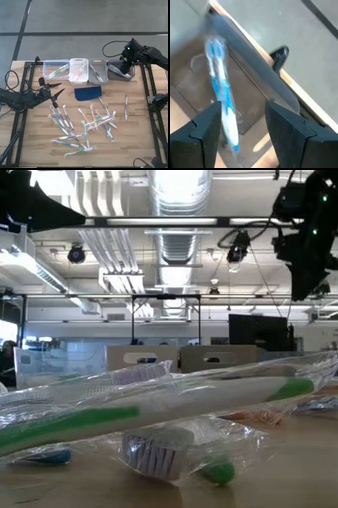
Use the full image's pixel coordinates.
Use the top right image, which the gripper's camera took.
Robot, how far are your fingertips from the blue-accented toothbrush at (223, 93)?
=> ~14.3 centimetres
